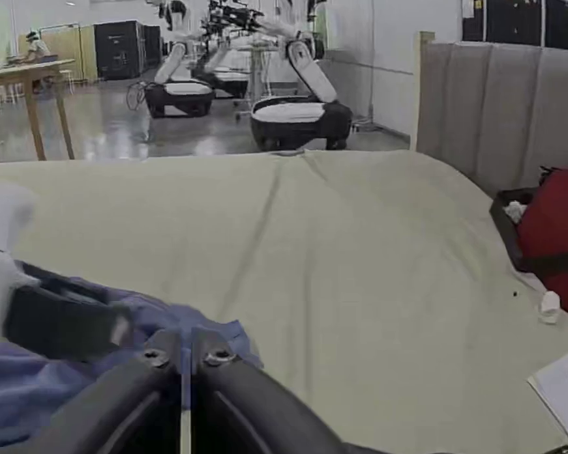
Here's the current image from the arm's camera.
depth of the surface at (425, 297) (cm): 50.7
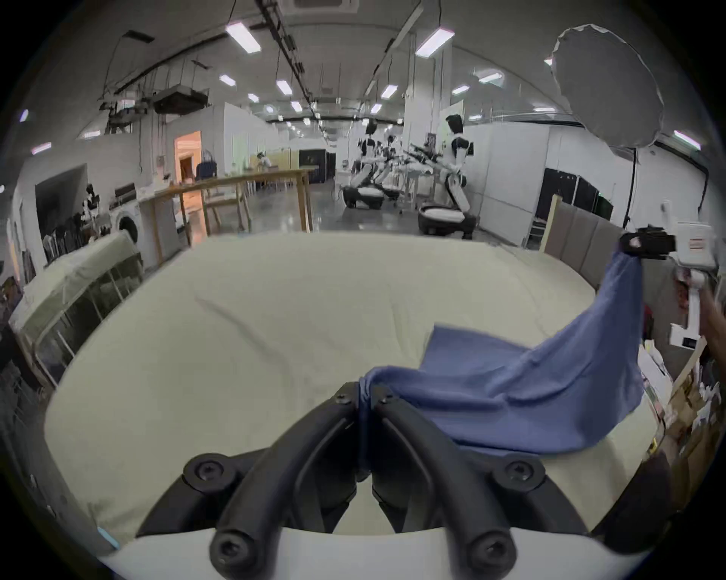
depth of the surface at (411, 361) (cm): 36.5
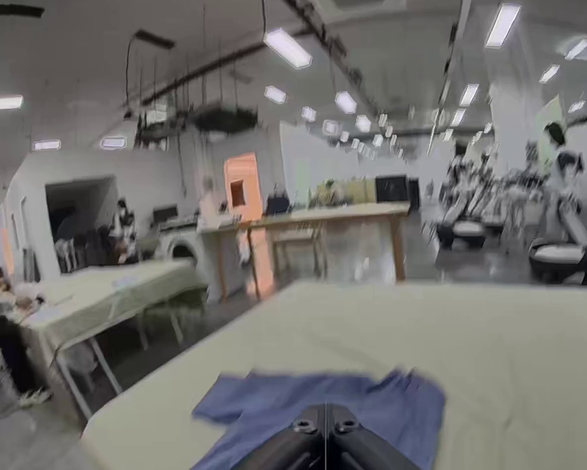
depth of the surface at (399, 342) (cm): 66.9
